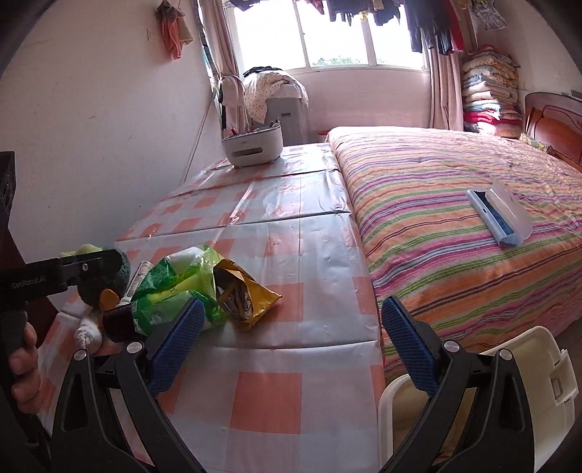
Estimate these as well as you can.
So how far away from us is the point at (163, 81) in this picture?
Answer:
78.9 centimetres
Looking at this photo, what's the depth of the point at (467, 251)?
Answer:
22.8 centimetres
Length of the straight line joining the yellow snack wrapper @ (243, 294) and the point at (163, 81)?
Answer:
121.6 centimetres
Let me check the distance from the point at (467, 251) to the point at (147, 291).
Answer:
39.1 centimetres
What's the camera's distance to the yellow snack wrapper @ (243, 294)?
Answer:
18.6 centimetres
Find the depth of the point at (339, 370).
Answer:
15.9 centimetres
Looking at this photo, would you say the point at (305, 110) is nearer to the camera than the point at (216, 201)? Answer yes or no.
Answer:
no
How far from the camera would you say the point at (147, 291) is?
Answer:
20.0 centimetres
